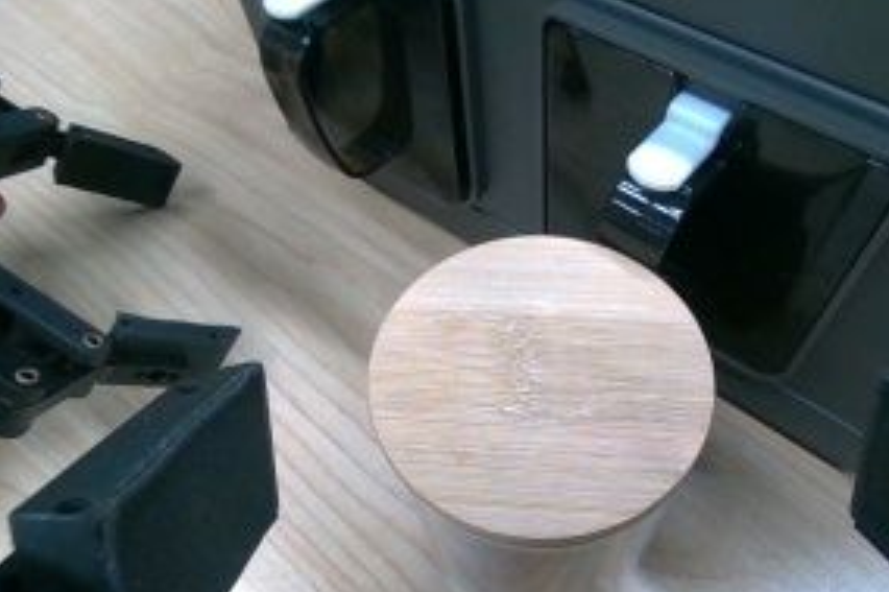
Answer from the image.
How wide is the wooden lid seen at (x=543, y=383), for grasping purposes?
66mm
Can you tell how far the wooden lid seen at (x=543, y=383) is from the camera?
132mm
